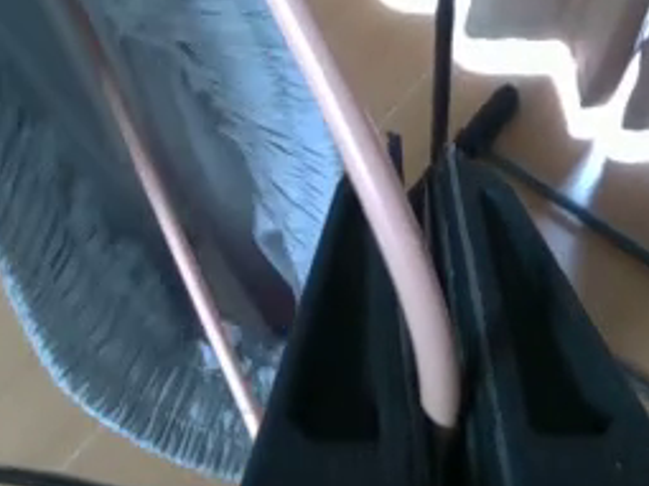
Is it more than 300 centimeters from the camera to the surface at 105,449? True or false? False
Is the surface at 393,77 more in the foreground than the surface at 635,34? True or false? False
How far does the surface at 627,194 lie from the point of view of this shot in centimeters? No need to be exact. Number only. 119
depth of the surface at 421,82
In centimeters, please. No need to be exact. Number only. 134
